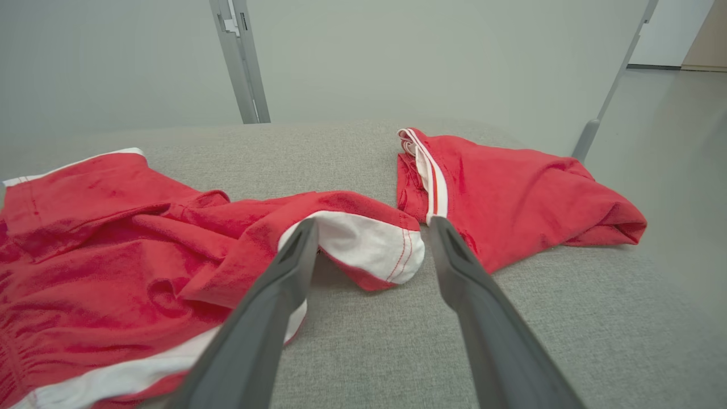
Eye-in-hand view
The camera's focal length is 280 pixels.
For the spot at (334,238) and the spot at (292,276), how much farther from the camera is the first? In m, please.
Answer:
Approx. 0.082m.
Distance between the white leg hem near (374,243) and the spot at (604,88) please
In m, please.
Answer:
Approx. 0.973m.
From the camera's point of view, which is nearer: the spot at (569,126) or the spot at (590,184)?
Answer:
The spot at (590,184).
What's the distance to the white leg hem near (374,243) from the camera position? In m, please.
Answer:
Approx. 0.172m.
